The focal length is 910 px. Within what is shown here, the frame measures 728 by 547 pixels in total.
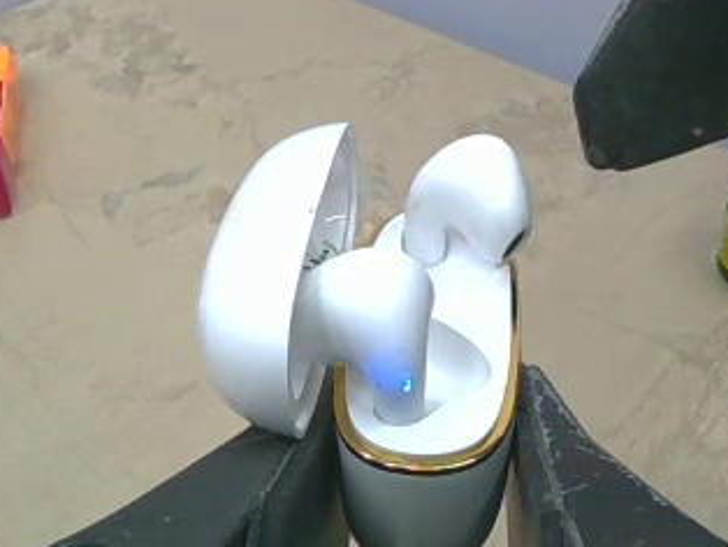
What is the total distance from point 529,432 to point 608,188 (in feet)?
1.710

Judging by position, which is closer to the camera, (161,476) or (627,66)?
(627,66)

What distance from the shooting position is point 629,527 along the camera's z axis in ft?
0.264

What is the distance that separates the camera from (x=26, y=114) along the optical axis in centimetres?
63.7

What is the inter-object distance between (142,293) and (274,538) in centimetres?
44.5

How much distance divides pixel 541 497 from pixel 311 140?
0.058 metres

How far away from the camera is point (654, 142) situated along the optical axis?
12.2 centimetres

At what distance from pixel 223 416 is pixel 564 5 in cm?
45.3

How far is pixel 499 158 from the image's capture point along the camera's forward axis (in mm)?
125

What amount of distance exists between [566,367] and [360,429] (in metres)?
0.393

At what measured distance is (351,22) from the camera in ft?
2.511

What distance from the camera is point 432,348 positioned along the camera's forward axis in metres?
0.112

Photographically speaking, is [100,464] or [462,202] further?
[100,464]

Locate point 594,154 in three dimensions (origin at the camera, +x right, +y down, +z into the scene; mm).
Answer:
(32, -16, 121)

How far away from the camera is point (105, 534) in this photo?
0.084m

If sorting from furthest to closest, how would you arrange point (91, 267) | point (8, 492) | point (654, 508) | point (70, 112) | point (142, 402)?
point (70, 112) > point (91, 267) > point (142, 402) > point (8, 492) > point (654, 508)

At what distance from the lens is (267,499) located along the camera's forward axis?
0.090 meters

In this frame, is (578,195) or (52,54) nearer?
(578,195)

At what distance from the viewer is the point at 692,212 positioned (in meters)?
0.586

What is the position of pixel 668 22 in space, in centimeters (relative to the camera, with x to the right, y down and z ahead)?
(4.1, -3.4, 11.7)

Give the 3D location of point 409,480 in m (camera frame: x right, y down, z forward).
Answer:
(0.005, 0.023, 0.102)

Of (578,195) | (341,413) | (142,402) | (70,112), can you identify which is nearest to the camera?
(341,413)

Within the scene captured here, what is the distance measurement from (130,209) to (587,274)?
0.279m
